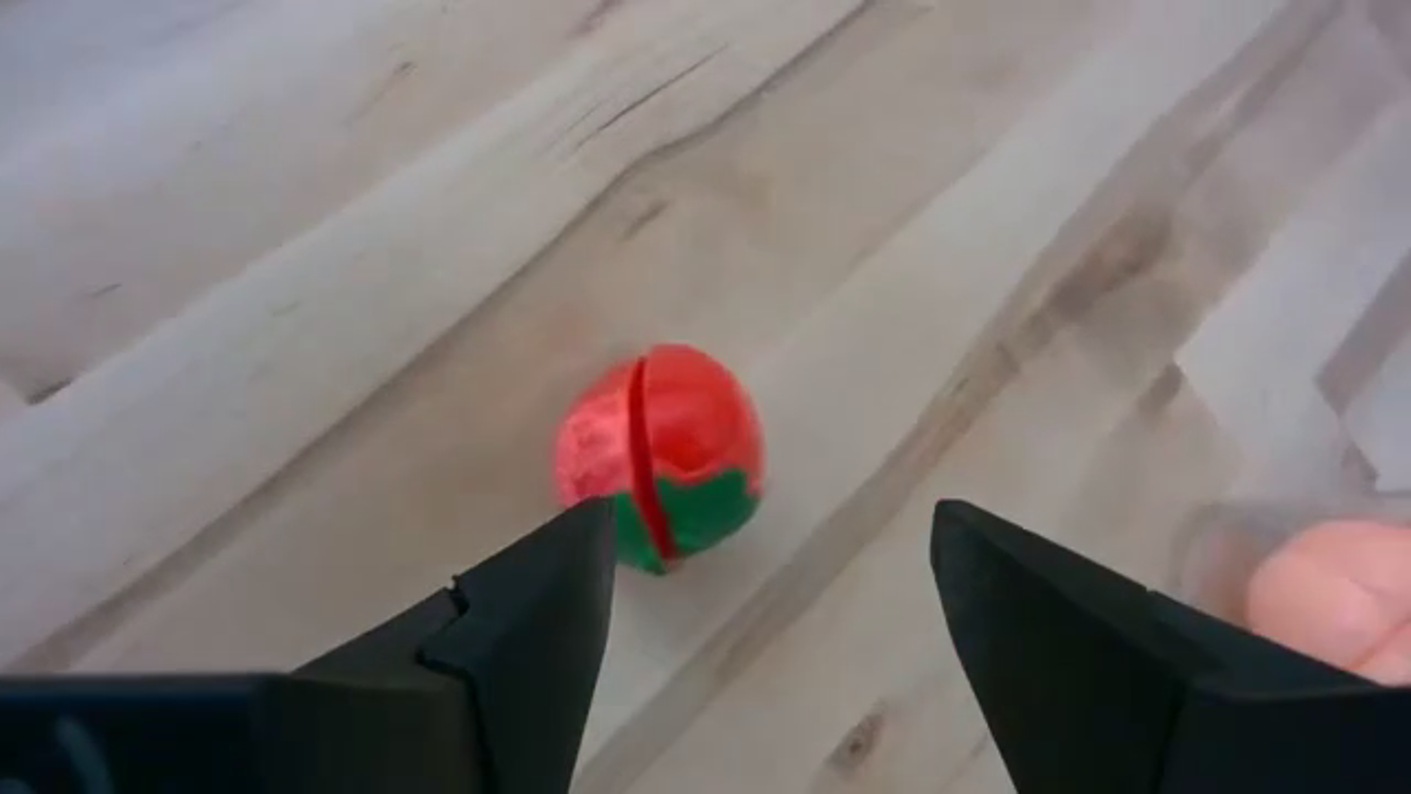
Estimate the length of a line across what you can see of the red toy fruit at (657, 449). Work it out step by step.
Physical span ≈ 4.0 cm
Opposite edges: (599, 382), (728, 533)
Span in pixels = √((728 − 599)² + (533 − 382)²) = 199 px
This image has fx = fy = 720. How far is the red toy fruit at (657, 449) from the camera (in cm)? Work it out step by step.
Depth = focal length × physical span / span in pixels = 720 × 4.0 / 199 = 14.5 cm
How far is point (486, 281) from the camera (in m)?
0.17
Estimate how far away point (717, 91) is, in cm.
18.9
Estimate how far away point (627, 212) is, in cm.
17.8
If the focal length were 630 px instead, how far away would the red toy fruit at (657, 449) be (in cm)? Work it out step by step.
Depth = focal length × physical span / span in pixels = 630 × 4.0 / 199 = 12.7 cm
